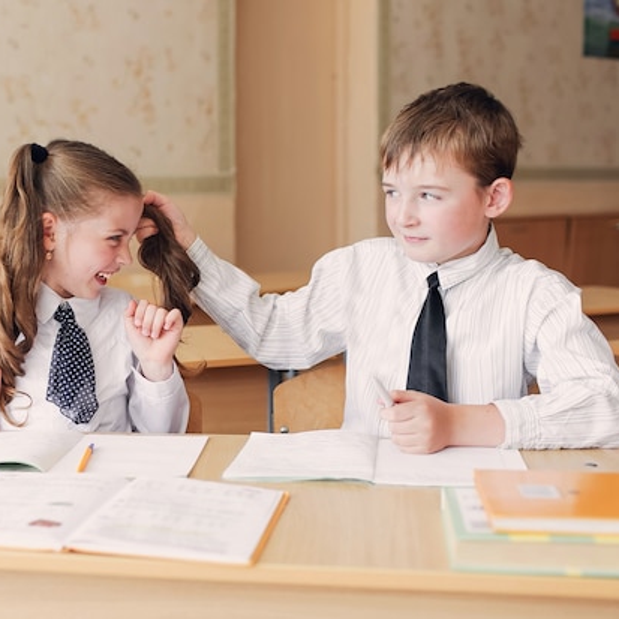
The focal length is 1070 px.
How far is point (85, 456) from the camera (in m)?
1.541
